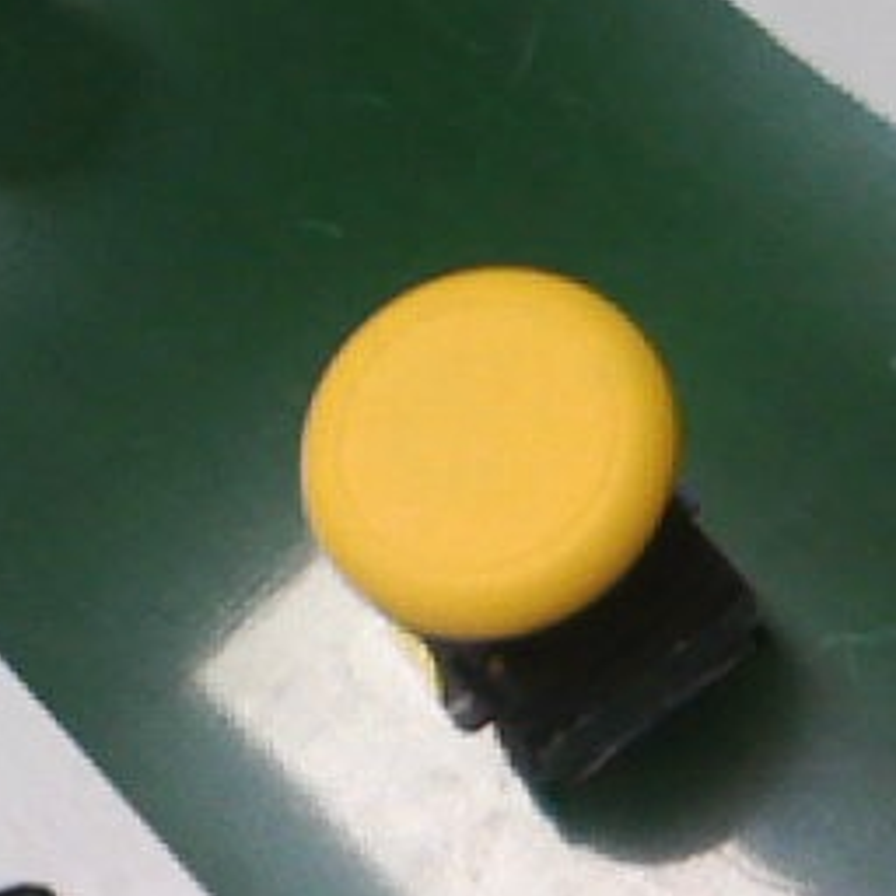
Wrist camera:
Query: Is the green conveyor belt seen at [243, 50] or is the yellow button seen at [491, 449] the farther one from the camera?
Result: The green conveyor belt.
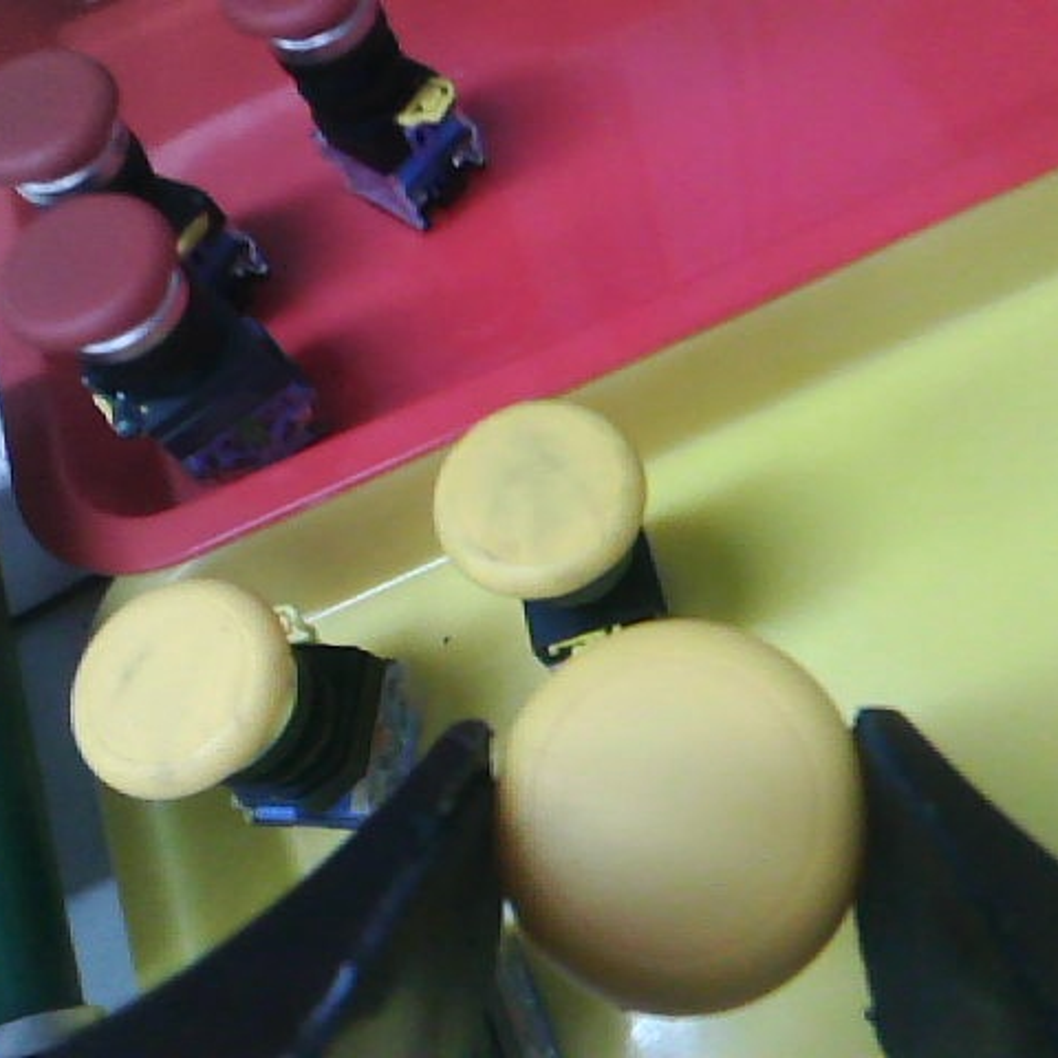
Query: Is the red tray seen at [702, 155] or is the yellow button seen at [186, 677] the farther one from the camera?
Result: The red tray.
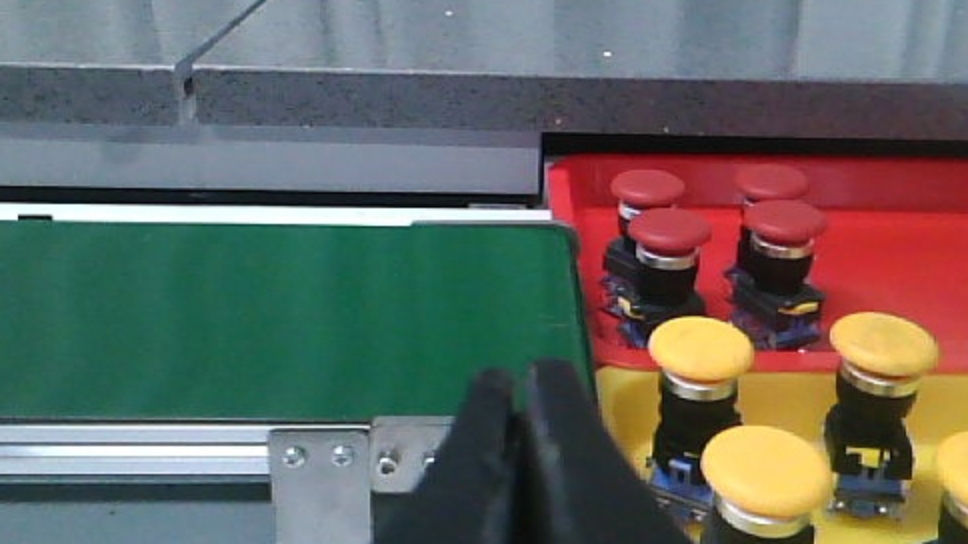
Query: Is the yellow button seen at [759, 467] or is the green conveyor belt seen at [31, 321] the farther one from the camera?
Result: The green conveyor belt.
